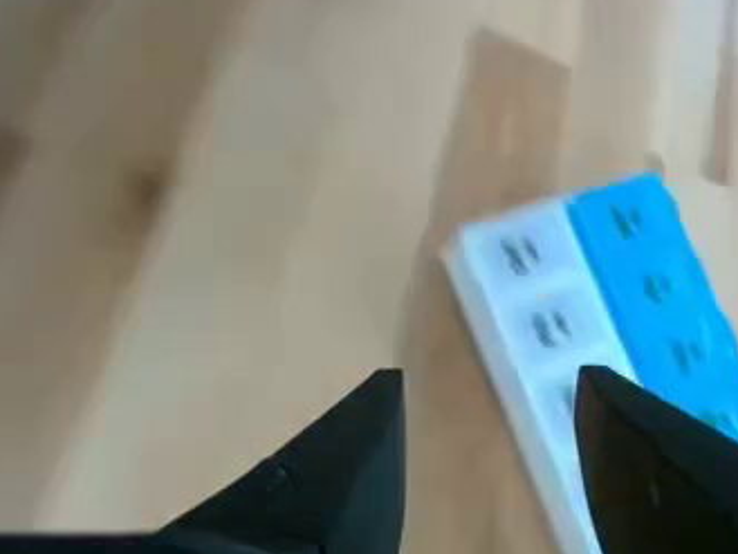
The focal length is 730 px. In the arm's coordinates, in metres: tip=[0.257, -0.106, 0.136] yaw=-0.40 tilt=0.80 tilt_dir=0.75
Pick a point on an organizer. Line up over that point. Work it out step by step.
Organizer: at (620, 312)
Where the gripper would land: (297, 480)
Offset right in the picture ≈ 0.102 m
Offset up in the picture ≈ 0.056 m
Picture right, in the arm's axes = (cos(yaw), sin(yaw)) = (cos(-0.40), sin(-0.40)) = (0.921, -0.389)
Picture up, in the arm's axes = (-sin(yaw), cos(yaw)) = (0.389, 0.921)
Move = offset right × picture right + offset up × picture up = 0.102 × (0.921, -0.389) + 0.056 × (0.389, 0.921) = (0.116, 0.012) m
Target = tip + move = (0.257, -0.106) + (0.116, 0.012) = (0.373, -0.094) m
Distance to move = √(0.116² + 0.012²) = 0.117 m
Already lined up (within 0.02 m)? 0.117 ≥ 0.02, so no
